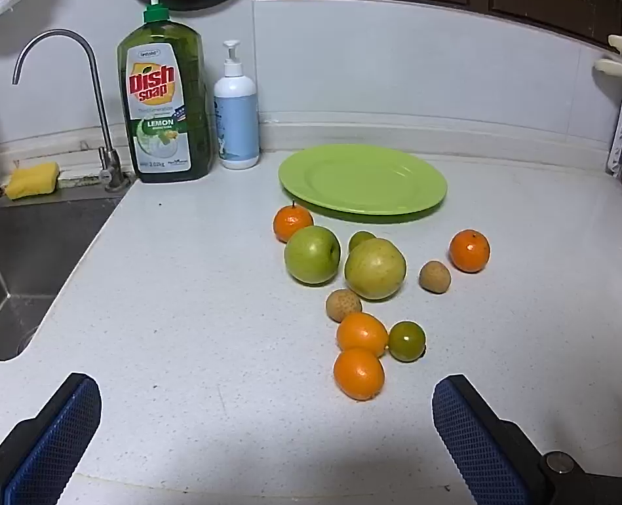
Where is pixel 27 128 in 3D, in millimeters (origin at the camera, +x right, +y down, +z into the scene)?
(-515, -237, 583)

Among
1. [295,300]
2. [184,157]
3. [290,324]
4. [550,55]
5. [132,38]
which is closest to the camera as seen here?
[290,324]

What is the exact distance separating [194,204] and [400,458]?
38.1cm

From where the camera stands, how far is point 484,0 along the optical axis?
578mm

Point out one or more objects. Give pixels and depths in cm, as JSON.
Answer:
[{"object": "counter", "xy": [205, 276], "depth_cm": 36.4}, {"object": "green plate", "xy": [363, 180], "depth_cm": 54.1}]

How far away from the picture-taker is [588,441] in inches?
8.55

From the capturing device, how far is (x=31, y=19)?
0.471 metres

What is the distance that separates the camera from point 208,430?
0.761 ft

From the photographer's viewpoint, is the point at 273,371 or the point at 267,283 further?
the point at 267,283

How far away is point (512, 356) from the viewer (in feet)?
0.953

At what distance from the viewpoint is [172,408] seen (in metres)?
0.243

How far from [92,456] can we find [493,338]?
1.026 feet

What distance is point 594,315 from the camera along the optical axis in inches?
12.94

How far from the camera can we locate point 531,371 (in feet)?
0.907

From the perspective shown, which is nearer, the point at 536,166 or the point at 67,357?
the point at 67,357

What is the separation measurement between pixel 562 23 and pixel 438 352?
0.733 meters

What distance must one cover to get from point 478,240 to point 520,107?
1.395 feet

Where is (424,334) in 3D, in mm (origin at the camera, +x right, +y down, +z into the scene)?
(84, 59, 285)
